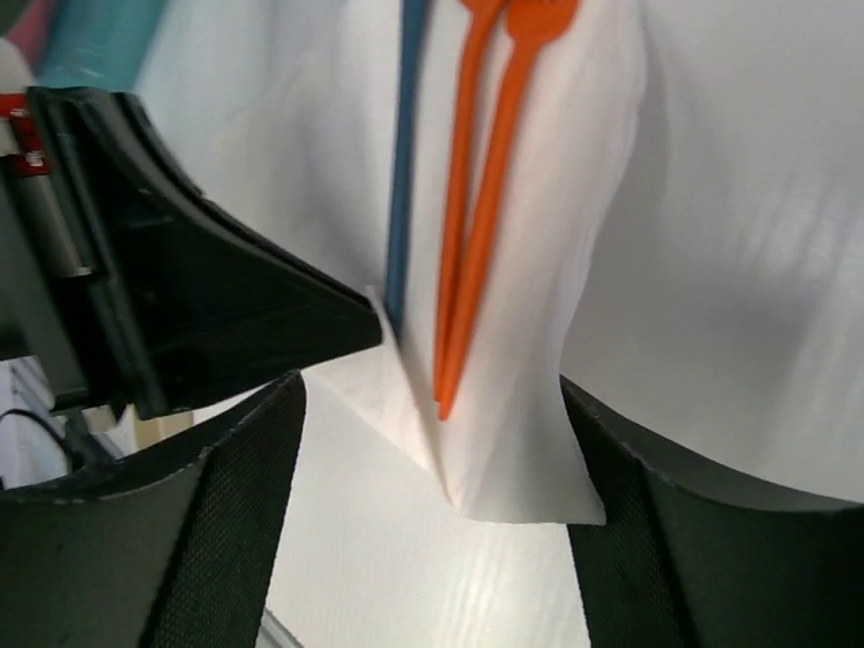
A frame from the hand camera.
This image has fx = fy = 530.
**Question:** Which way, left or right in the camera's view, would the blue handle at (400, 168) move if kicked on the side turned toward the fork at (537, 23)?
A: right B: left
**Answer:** B: left

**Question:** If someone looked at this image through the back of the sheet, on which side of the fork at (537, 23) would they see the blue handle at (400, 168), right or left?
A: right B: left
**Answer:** A: right

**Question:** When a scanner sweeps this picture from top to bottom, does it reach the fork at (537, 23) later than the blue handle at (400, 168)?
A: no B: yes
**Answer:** A: no

